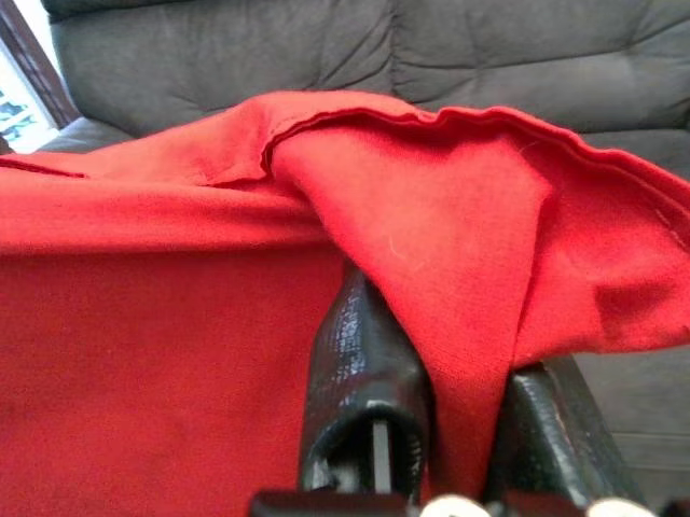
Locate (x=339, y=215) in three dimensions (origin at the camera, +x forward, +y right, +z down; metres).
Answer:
(0.066, -0.001, -0.005)

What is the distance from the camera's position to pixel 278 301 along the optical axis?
4.04 inches

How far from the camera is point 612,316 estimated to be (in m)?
0.065

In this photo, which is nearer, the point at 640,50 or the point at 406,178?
the point at 406,178

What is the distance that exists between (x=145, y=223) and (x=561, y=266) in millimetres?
80

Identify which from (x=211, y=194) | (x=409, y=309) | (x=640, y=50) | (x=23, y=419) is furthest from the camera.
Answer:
(x=640, y=50)

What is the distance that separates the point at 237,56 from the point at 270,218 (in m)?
0.809

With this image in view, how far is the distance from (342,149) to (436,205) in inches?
0.74

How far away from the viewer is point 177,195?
9.1cm

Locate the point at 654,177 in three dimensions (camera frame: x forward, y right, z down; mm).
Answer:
(62, 44, -11)

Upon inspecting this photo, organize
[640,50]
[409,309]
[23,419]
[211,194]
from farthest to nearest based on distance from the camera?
[640,50] → [23,419] → [211,194] → [409,309]

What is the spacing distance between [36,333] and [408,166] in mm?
108

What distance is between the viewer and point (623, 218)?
0.216 feet

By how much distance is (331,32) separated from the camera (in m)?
0.773

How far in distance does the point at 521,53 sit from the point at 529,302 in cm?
81.2

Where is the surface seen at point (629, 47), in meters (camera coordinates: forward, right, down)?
(0.724, 0.471, -0.338)

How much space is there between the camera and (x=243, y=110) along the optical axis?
101 millimetres

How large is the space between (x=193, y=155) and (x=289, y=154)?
4.3cm

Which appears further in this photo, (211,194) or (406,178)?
(211,194)

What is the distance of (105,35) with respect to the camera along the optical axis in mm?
829

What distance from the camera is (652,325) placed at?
0.064 meters

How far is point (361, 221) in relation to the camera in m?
0.064

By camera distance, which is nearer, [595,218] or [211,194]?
[595,218]
